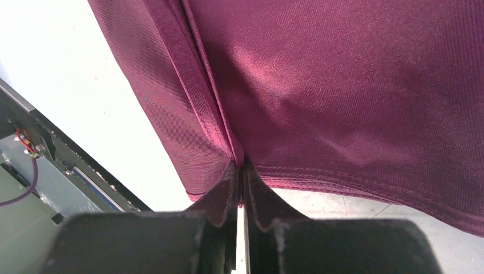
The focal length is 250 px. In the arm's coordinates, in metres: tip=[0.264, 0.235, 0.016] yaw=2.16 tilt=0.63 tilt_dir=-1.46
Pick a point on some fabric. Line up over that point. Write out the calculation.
Fabric: at (328, 88)
Going straight down, the gripper lands at: (247, 158)
Error right in the picture ~ 0.038 m
Error up in the picture ~ 0.057 m
Picture right, in the arm's axes = (cos(yaw), sin(yaw)) = (cos(2.16), sin(2.16)) = (-0.556, 0.831)
Picture up, in the arm's axes = (-sin(yaw), cos(yaw)) = (-0.831, -0.556)
Move = error right * picture right + error up * picture up = 0.038 * (-0.556, 0.831) + 0.057 * (-0.831, -0.556) = (-0.068, 0.000) m
New position = tip + move = (0.264, 0.235) + (-0.068, 0.000) = (0.196, 0.235) m
Length of the move = sqrt((-0.068)**2 + 0.000**2) = 0.068 m
Lined up before moving (within 0.02 m)? 0.068 >= 0.02, so no
